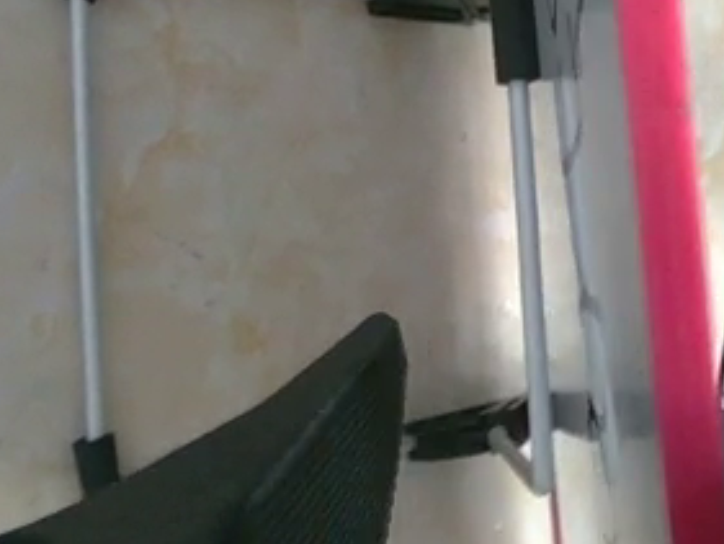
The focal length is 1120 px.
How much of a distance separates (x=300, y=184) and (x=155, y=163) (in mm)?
45

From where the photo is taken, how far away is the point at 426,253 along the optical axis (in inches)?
14.99

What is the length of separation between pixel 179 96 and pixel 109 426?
9.4 cm

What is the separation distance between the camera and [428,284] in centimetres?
38.0

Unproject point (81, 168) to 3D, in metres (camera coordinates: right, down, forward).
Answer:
(-0.074, -0.029, 0.322)

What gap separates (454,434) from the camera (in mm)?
374

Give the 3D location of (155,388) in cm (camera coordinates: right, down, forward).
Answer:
(-5.5, 3.2, 33.2)

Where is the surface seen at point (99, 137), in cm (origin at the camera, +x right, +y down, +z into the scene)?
(-7.0, -3.7, 32.4)

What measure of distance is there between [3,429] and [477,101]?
18.3 centimetres

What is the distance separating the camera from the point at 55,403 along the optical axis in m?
0.32

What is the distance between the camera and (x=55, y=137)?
1.045 feet

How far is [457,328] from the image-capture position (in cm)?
38.5

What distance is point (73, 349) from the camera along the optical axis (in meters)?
0.32

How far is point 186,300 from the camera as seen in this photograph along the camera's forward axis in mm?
337

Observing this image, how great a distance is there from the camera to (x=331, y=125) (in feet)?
1.19

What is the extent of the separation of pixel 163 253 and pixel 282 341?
0.147 ft

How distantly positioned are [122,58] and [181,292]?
0.07 meters

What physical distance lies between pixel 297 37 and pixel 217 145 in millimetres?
45
